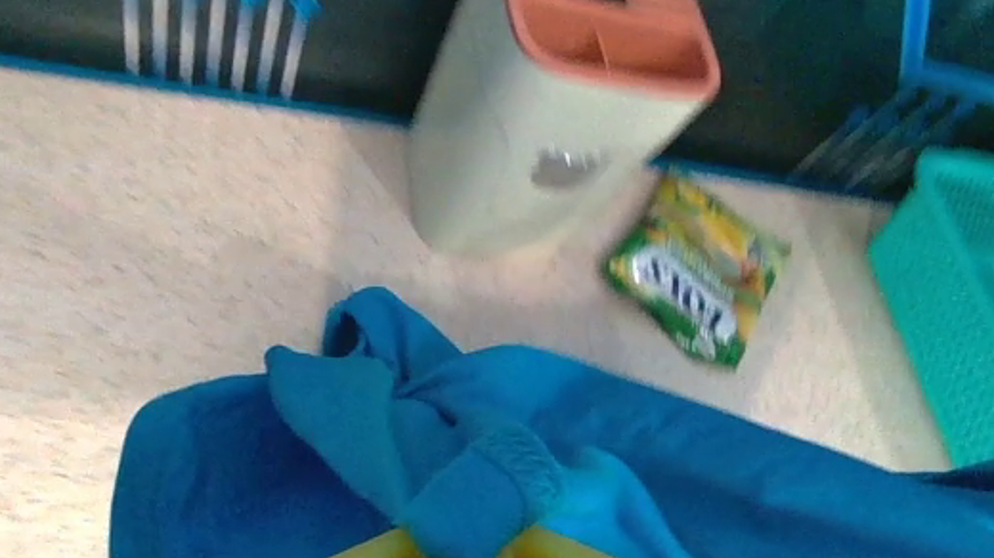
the green snack packet at column 698, row 266 width: 12.9 centimetres
